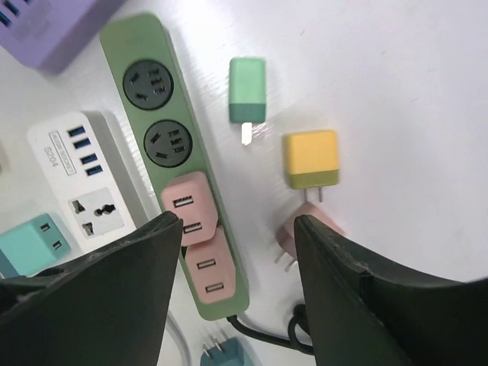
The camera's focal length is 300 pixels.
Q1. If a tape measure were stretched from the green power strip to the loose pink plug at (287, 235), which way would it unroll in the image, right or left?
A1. right

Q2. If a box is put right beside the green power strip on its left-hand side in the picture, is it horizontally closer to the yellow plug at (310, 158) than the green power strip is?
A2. no

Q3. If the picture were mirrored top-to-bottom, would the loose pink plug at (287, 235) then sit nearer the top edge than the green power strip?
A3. yes

